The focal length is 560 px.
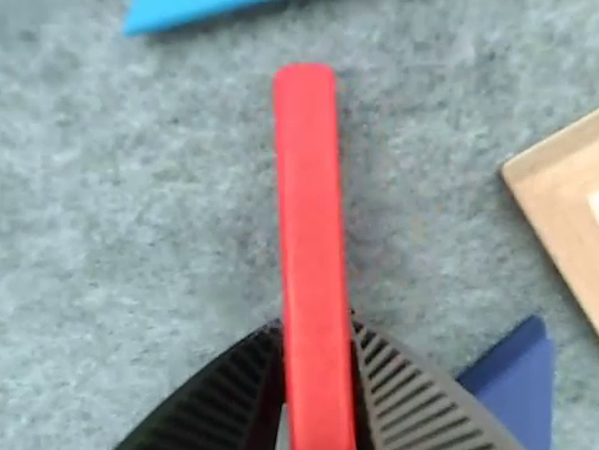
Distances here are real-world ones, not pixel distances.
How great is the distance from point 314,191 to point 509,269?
0.182ft

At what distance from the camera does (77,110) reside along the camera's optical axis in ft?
0.316

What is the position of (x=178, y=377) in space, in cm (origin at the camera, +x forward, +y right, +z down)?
(13.6, -2.9, 3.7)

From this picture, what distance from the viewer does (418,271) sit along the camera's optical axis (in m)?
0.116

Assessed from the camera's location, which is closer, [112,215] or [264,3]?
[264,3]

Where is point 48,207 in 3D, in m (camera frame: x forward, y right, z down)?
(0.108, -0.047, -0.003)

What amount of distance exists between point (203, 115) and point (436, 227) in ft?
0.161

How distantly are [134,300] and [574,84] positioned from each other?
0.312 ft

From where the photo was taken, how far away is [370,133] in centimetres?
9.8

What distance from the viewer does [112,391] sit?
139mm

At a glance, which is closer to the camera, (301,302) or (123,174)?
(301,302)

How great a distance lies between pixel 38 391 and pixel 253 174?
3.27 inches

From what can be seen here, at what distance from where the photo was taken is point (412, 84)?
92 mm

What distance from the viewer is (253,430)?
3.73 inches

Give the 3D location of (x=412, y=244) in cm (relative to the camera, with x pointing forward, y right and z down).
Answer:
(11.2, 2.3, 0.4)

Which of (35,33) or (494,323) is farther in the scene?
(494,323)

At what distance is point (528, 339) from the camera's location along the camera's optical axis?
11.8 cm

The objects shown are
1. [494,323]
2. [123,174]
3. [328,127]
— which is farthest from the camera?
[494,323]

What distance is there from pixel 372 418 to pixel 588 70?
67 millimetres

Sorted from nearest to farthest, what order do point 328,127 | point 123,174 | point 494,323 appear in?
point 328,127
point 123,174
point 494,323

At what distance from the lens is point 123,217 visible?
10.9 centimetres

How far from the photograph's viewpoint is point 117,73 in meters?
0.093
